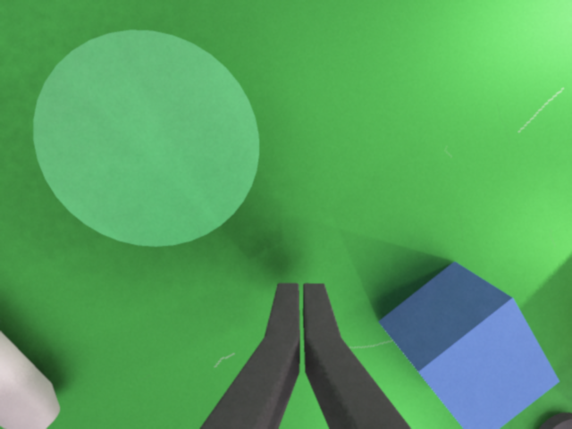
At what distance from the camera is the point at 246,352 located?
0.115 meters

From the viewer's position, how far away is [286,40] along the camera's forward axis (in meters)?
0.091

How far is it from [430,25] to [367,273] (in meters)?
0.073

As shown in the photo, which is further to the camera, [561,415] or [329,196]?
[561,415]

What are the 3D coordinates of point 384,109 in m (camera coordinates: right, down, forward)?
(0.028, -0.029, 0.102)

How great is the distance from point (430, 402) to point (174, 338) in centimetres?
10.1

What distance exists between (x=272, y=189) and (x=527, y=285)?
4.07 inches

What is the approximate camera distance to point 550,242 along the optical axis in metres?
0.129

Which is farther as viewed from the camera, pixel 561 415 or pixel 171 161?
pixel 561 415

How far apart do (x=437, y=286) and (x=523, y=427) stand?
95mm

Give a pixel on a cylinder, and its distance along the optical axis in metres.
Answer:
(146, 138), 0.068 metres

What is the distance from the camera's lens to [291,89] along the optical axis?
3.72 inches

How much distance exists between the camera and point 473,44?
0.333 feet

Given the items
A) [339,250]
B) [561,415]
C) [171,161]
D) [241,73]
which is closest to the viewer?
[171,161]

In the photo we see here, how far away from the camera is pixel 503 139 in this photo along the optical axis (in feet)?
0.370

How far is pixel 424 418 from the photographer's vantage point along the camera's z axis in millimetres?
142

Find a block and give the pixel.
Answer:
[471,348]

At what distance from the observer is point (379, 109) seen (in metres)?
0.101

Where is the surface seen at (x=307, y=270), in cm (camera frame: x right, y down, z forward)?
(0.7, 1.7, 11.1)
